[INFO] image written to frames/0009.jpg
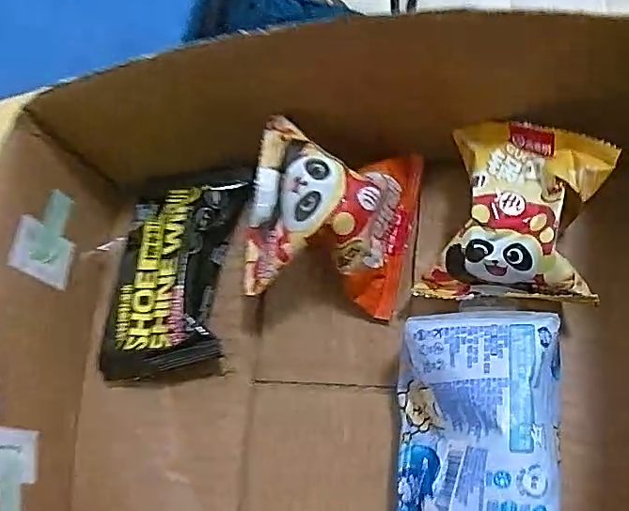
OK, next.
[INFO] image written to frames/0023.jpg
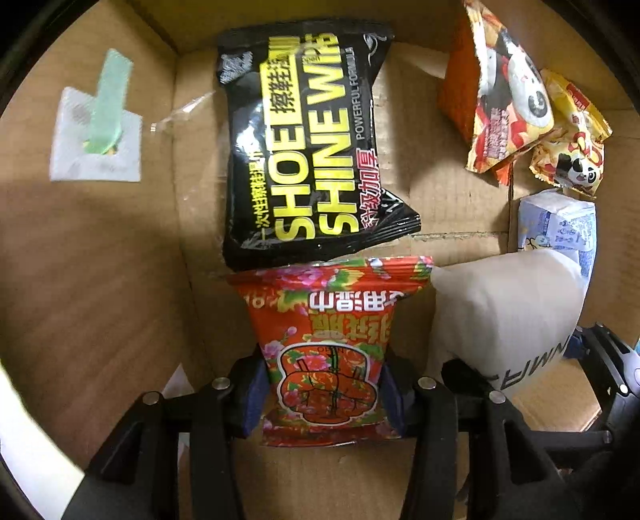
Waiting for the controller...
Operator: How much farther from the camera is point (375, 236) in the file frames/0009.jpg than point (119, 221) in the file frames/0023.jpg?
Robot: 18.5 cm.
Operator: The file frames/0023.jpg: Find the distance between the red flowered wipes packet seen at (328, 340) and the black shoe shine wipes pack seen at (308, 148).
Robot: 6.7 cm.
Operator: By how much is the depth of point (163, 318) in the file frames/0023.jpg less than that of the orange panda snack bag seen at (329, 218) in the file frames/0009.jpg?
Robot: 14.7 cm.
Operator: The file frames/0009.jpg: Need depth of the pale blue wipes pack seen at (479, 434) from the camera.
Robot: 20.1 cm.
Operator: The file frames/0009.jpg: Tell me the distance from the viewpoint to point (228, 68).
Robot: 25.8 cm.
